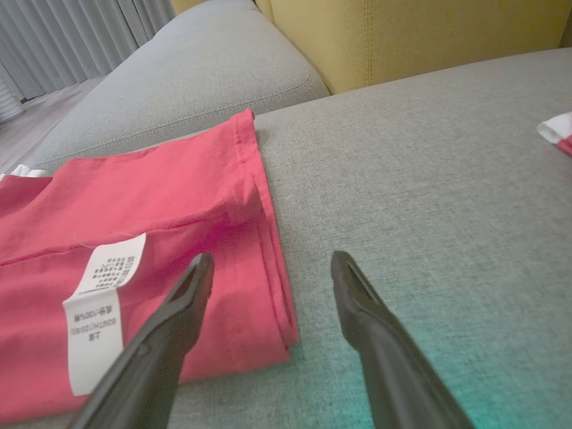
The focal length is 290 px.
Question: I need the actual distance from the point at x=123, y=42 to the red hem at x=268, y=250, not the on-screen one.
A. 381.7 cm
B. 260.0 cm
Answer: A

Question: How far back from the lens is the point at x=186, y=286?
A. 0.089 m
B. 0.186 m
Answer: A

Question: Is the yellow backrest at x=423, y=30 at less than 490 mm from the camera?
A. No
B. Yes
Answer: B

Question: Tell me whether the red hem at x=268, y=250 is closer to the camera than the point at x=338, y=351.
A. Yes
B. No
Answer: B

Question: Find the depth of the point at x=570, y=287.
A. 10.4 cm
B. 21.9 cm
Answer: A

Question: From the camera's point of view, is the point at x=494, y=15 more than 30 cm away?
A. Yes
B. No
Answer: A

